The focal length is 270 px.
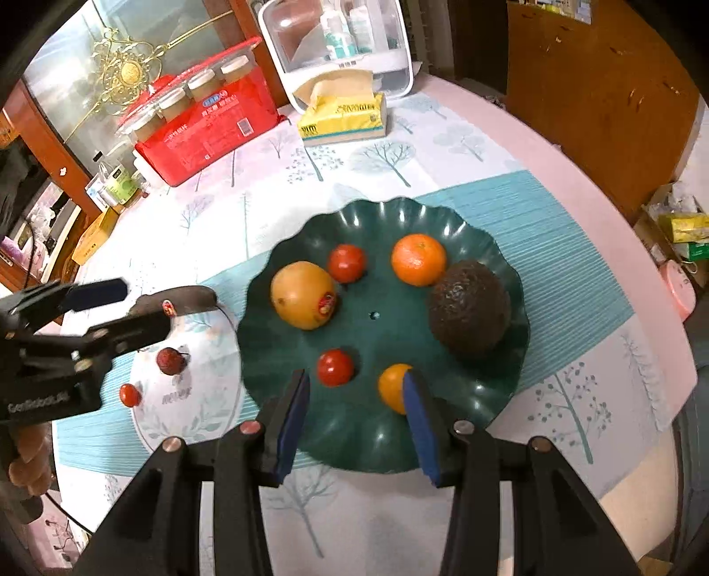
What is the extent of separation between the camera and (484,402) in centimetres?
16.6

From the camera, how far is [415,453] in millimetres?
155

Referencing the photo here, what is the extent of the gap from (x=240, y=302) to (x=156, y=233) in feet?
1.00

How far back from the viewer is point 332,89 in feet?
1.04

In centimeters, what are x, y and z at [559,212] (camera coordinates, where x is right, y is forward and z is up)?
(24.0, 23.9, 10.9)

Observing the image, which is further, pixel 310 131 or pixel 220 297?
pixel 310 131

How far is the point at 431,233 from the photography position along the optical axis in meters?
0.24

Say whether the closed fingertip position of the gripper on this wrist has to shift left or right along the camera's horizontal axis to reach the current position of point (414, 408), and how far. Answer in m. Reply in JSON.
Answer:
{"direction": "right", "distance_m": 0.021}

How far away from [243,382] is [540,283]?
10.81 inches

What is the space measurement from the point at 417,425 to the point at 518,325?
0.14 metres

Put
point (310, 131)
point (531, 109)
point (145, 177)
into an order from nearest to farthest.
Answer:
point (310, 131), point (145, 177), point (531, 109)

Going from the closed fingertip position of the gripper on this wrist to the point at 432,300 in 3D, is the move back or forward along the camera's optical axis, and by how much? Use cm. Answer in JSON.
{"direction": "forward", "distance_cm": 5.2}

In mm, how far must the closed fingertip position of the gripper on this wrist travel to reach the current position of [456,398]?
92

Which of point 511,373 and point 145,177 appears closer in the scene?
point 511,373

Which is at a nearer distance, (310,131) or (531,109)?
(310,131)

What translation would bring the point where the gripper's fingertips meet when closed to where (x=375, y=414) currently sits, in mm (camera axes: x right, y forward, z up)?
(13, 58, -44)

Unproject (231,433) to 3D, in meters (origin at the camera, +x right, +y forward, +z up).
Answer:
(-0.039, 0.071, -0.040)

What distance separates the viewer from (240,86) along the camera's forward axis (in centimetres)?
34.5

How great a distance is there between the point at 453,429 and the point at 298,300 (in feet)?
0.49

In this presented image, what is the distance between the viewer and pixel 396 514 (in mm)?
156

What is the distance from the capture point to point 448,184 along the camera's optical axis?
11.27 inches

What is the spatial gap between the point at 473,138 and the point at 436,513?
1.494 feet

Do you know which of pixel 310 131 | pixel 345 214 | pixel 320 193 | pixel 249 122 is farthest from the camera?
pixel 249 122

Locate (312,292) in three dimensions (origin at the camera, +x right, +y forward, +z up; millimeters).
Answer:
(-32, 201, 10)

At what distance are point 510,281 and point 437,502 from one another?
180 millimetres

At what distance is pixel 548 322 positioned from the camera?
0.19m

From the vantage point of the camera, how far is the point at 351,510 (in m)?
0.16
